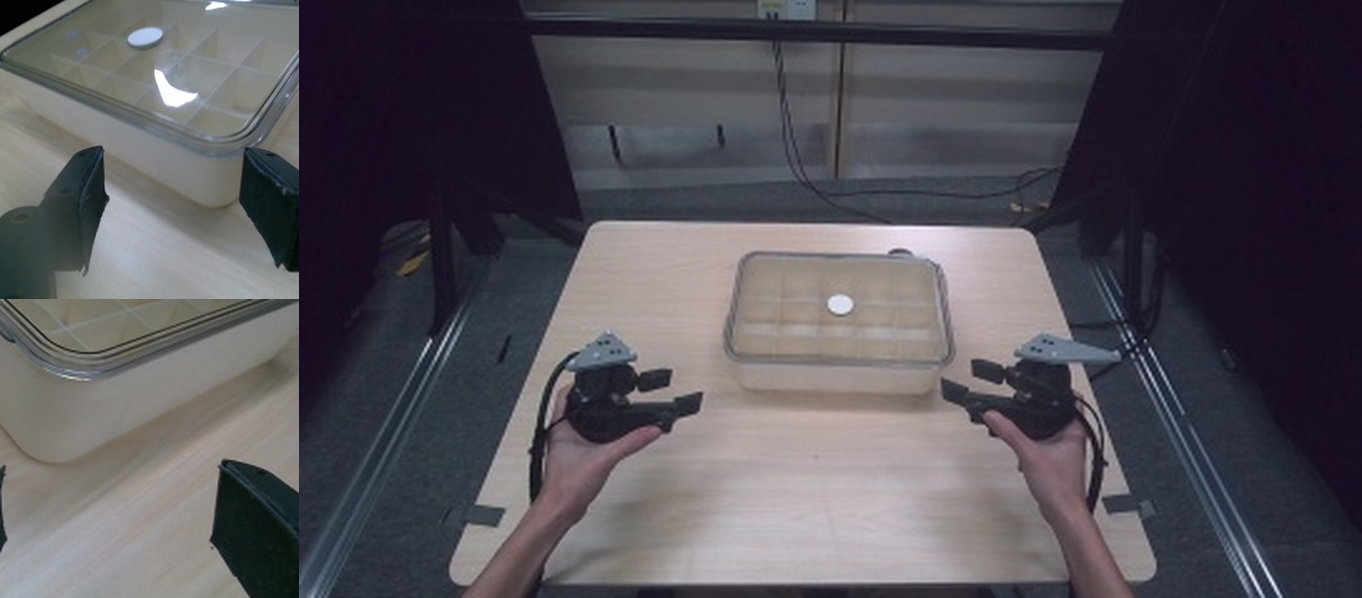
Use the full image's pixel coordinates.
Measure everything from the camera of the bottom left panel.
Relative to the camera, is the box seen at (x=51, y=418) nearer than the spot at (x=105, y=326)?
yes
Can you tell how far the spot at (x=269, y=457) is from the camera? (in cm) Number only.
30.2
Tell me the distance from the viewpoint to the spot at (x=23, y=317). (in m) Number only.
0.171
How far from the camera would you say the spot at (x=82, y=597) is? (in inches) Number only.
7.3
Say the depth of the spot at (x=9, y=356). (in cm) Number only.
17.9
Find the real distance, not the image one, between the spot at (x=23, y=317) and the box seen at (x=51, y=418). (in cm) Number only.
5.0
